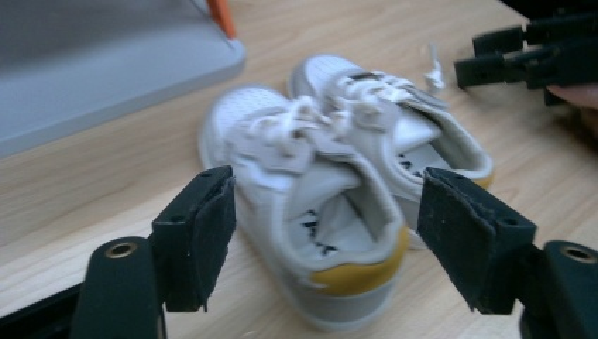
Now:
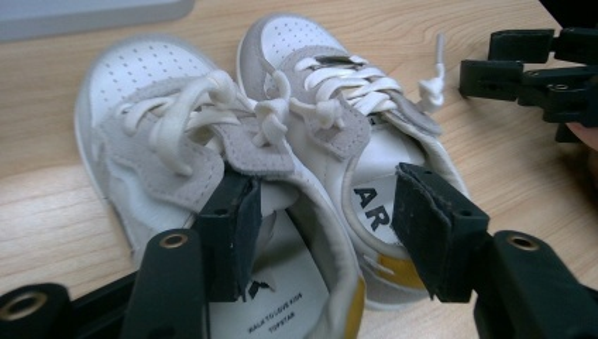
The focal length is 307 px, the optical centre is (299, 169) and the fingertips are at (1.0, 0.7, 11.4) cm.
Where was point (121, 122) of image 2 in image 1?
[243, 131]
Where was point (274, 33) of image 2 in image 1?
[313, 67]
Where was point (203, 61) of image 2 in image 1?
[277, 94]
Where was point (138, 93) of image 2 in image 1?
[247, 117]
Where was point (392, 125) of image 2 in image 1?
[412, 108]
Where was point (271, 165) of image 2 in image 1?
[340, 150]
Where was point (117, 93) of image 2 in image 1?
[232, 119]
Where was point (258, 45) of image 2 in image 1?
[305, 78]
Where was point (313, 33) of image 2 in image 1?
[339, 62]
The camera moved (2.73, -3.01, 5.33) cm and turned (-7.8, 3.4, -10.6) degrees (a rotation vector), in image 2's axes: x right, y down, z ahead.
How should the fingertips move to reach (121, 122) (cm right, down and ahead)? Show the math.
In image 1: (243, 131)
Lens distortion: small
Without the rotation = (243, 131) rotated by (7.8, -3.4, 10.6) degrees = (234, 75)
Disparity in x = 234 - 121 = 113 px
Pixels from centre = 234 - 299 = -65 px
Depth = (focal length · move right - pixels from centre · move ahead) / disparity = (307 · 2.73 - (-65) · 5.33) / 113 = (838.11 - (-346.45)) / 113 = 1184.56 / 113 = 10.5 cm
Right of the camera = (x - centre x) · depth / focal length = (121 - 299) · 10.5 / 307 = -6.1 cm
Down from the camera = (y - centre y) · depth / focal length = (122 - 169) · 10.5 / 307 = -1.6 cm
From the fingertips = (right, down, depth) - fingertips = (-6.1, -1.6, 10.5) - (1.0, 0.7, 11.4) = (-7.1, -2.3, -0.9) cm
Between the fingers? no
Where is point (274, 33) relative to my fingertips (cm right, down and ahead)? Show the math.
In image 1: (313, 67)
Lens distortion: small
Without the rotation = (313, 67) rotated by (7.8, -3.4, 10.6) degrees = (319, 22)
Disparity in x = 319 - 274 = 45 px
Pixels from centre = 319 - 299 = 20 px
Depth = (focal length · move right - pixels from centre · move ahead) / disparity = (307 · 2.73 - 20 · 5.33) / 45 = (838.11 - 106.6) / 45 = 731.51 / 45 = 16.3 cm
Right of the camera = (x - centre x) · depth / focal length = (274 - 299) · 16.3 / 307 = -1.3 cm
Down from the camera = (y - centre y) · depth / focal length = (33 - 169) · 16.3 / 307 = -7.2 cm
From the fingertips = (right, down, depth) - fingertips = (-1.3, -7.2, 16.3) - (1.0, 0.7, 11.4) = (-2.3, -7.9, 4.9) cm
Between the fingers? no
